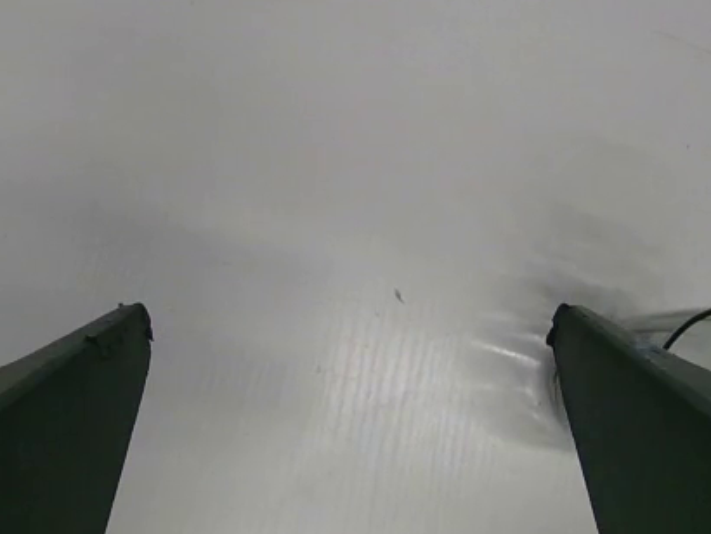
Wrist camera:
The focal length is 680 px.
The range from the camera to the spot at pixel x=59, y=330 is 28.6 centimetres.
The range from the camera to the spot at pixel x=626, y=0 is 35.4 centimetres.
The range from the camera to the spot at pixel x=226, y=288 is 30.1 centimetres.
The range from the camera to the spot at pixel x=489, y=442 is 32.6 centimetres.
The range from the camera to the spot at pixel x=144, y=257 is 29.5 centimetres.
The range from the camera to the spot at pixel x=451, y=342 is 32.4 centimetres.
